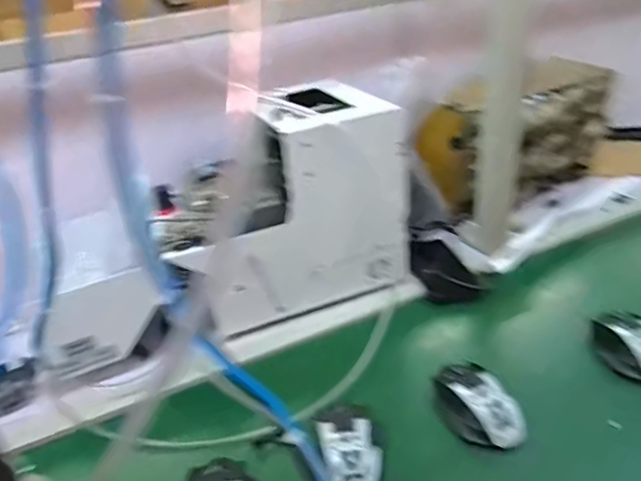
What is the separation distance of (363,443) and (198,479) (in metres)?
0.17

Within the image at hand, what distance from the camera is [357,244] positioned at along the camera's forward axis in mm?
730

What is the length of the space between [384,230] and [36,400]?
51.5 centimetres

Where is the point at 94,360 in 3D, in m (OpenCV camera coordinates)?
(-0.299, 0.158, 0.691)

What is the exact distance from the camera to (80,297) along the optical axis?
651mm

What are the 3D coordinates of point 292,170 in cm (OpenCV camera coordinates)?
(-3.5, -8.8, 67.7)

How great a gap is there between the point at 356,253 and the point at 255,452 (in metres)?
0.29

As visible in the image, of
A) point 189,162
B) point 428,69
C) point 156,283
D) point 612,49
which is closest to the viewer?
point 156,283

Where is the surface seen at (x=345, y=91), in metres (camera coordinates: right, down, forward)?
(0.037, -0.220, 0.795)

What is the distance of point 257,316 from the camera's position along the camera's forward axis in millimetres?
738

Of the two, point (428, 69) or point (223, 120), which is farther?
point (428, 69)

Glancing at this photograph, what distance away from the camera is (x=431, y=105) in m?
0.90

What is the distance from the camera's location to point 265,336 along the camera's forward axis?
0.74 metres

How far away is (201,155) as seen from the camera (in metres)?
0.79

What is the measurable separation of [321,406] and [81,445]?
34.2 cm

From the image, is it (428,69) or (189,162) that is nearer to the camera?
(189,162)

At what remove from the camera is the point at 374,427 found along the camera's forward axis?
0.57m

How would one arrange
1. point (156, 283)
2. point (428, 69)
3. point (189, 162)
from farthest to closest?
point (428, 69) → point (189, 162) → point (156, 283)

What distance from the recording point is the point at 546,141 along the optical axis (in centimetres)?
94.8

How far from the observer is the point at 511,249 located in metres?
0.87

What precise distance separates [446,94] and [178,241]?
1.668ft

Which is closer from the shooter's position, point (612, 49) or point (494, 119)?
point (494, 119)

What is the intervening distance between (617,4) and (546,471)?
3.704ft
